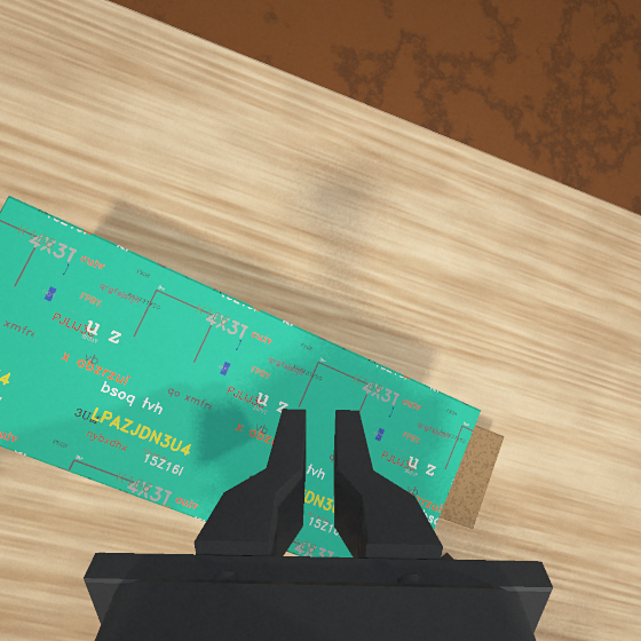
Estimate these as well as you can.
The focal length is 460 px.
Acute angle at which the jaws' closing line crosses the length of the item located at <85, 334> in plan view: 23°
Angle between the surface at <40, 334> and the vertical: 90°
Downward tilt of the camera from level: 79°
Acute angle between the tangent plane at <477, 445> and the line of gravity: 90°
